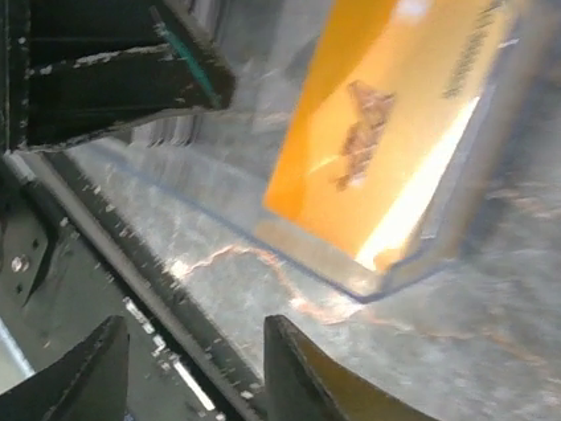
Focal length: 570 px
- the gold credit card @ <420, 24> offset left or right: Right 6cm
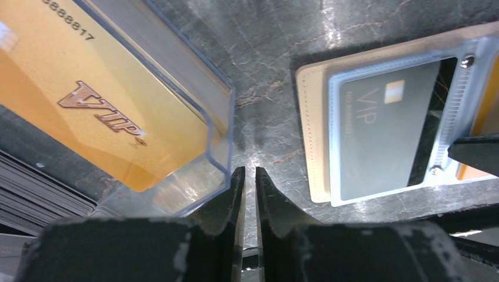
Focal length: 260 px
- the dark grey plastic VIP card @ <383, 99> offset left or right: Right 7cm
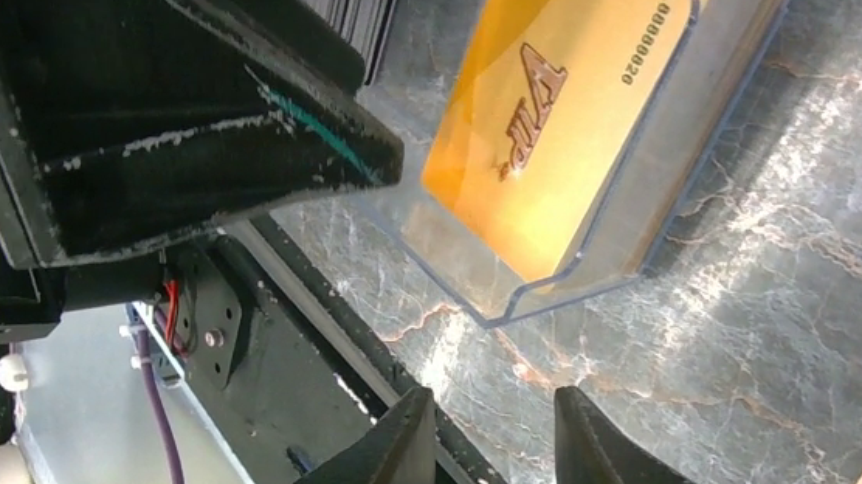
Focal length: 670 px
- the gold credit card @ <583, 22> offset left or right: Right 2cm
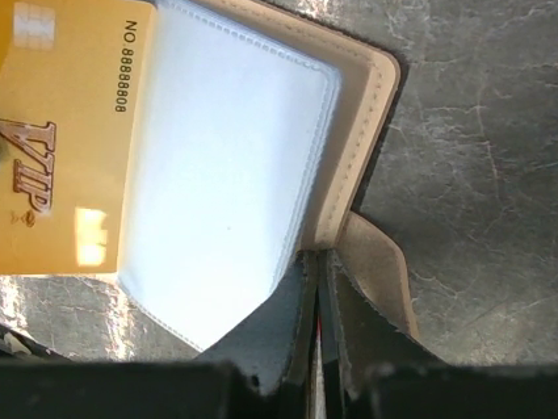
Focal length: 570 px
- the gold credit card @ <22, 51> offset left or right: Left 7cm
